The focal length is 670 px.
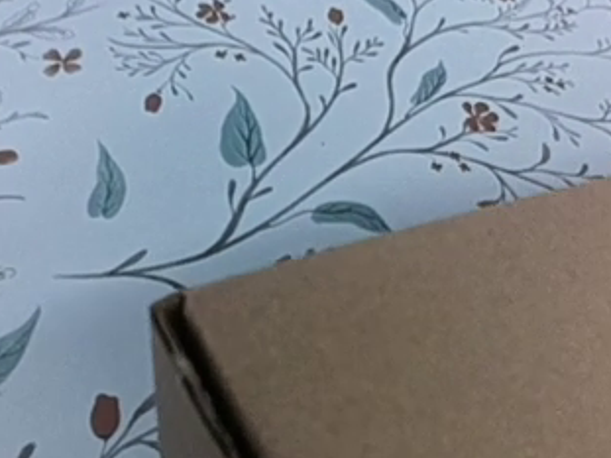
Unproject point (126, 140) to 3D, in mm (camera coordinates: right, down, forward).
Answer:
(-54, -27, 198)

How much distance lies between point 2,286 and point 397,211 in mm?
117

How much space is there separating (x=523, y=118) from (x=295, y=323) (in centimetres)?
19.7

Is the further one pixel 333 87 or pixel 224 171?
pixel 333 87

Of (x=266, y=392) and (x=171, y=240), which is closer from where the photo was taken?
(x=266, y=392)

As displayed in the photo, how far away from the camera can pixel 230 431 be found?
6.5cm

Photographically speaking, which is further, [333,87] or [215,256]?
[333,87]

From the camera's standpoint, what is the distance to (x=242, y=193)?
0.197 metres

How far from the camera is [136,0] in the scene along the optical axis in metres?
0.232

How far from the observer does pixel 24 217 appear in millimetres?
177

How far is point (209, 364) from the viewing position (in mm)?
68

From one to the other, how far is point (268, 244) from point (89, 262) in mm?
50

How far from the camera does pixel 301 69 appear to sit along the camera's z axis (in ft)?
0.753

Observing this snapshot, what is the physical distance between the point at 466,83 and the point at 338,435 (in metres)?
0.207

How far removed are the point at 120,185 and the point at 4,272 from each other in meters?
0.042

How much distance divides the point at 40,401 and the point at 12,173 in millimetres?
69

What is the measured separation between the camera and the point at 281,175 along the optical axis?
20.3 cm

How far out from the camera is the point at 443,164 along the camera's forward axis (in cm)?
22.1

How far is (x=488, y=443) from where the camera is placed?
61 mm

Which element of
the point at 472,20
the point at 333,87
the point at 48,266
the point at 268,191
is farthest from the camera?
the point at 472,20

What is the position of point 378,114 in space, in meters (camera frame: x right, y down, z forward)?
(0.024, -0.039, 0.226)

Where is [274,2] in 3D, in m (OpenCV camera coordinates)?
(-0.012, -0.086, 0.246)

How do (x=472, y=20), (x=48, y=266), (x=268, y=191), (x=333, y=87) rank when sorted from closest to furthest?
(x=48, y=266) → (x=268, y=191) → (x=333, y=87) → (x=472, y=20)
